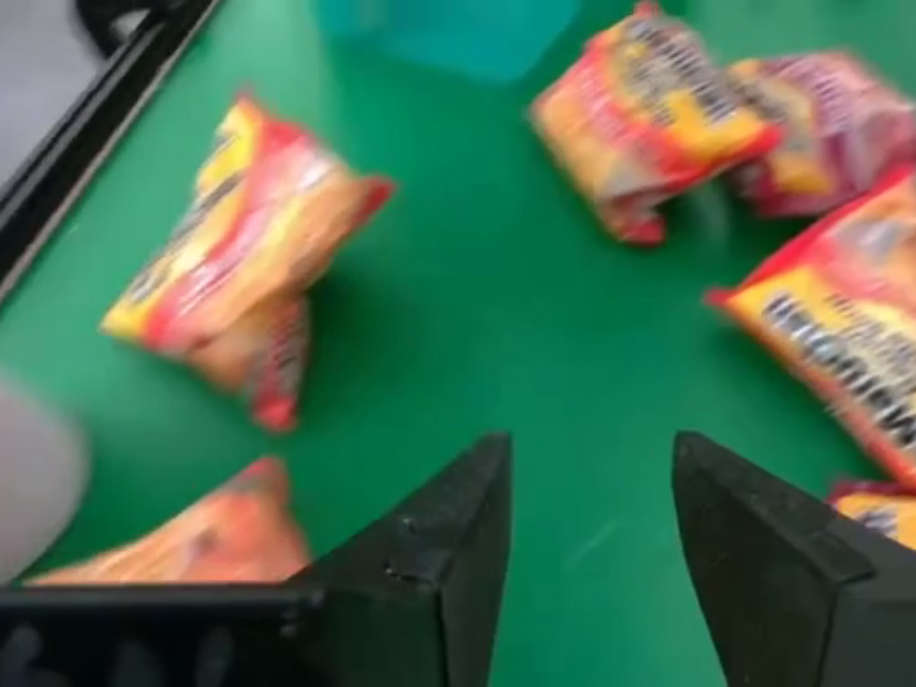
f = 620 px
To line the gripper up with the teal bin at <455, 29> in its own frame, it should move 6 cm to the left and 11 cm up.
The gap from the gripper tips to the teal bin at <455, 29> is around 37 cm.
